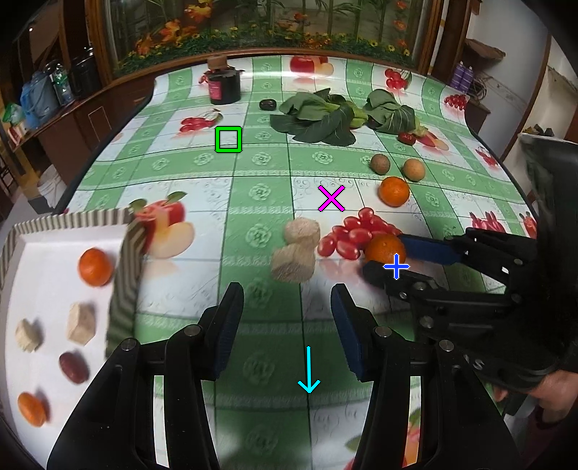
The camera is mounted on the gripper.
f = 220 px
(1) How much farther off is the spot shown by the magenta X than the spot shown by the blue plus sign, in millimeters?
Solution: Approx. 60 mm
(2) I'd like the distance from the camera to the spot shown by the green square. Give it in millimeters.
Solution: Approx. 259 mm
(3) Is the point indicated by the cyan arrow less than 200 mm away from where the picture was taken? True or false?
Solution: True
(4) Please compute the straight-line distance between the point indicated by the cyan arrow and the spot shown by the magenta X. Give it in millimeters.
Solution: Approx. 163 mm
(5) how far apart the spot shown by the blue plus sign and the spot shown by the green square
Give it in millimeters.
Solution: Approx. 240 mm
